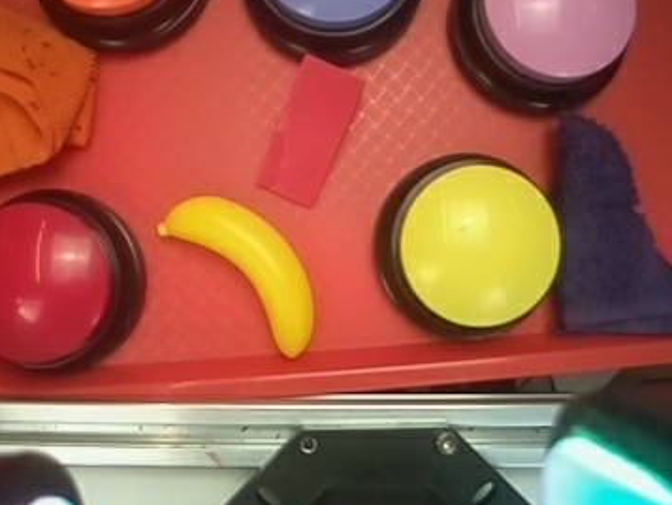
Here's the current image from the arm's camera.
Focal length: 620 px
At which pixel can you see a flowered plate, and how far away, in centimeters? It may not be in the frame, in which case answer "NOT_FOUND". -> NOT_FOUND
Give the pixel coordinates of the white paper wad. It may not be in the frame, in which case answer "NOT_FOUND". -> NOT_FOUND
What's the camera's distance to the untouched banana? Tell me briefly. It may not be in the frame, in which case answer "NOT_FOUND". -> From the viewpoint of this photo, the untouched banana is 27.9 centimetres away.
